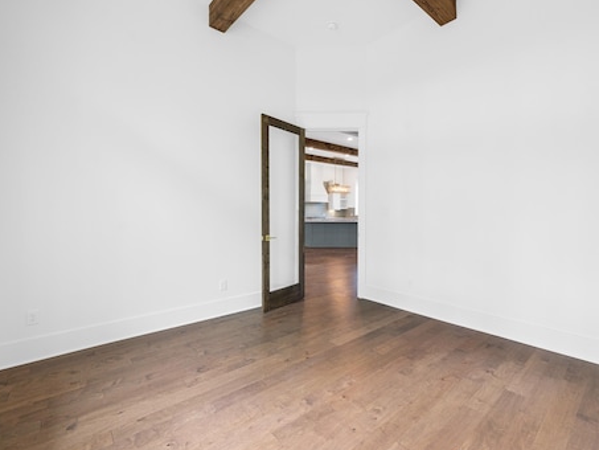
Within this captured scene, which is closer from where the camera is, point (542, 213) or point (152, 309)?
point (542, 213)

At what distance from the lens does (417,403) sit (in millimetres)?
1957

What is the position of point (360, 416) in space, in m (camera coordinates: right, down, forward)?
(0.36, 1.09, 1.87)

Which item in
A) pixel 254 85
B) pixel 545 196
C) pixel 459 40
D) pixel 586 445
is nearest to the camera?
pixel 586 445

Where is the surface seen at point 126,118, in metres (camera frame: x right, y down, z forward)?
(-1.52, -0.96, 3.01)

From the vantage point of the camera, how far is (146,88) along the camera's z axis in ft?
10.2

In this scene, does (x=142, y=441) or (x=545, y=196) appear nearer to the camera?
(x=142, y=441)

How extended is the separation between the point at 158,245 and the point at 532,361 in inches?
133

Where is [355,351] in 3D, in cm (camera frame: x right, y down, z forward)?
(48, 104, 267)

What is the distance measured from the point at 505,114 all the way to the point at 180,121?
3.12 m

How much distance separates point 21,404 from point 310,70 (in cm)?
400

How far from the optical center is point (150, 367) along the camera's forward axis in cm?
258

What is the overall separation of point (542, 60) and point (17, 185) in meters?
4.27

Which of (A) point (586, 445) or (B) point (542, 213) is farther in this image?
(B) point (542, 213)

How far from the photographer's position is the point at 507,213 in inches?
107

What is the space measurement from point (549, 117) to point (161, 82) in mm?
3508

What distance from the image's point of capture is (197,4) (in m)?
3.31

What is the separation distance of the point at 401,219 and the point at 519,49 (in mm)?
1987

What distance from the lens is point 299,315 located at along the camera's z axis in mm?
3578

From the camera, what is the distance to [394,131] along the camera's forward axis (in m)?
3.64

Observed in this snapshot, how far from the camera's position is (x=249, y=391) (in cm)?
219

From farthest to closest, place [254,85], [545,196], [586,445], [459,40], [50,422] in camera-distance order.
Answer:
[254,85] → [459,40] → [545,196] → [50,422] → [586,445]

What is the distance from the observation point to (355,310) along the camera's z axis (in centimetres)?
367
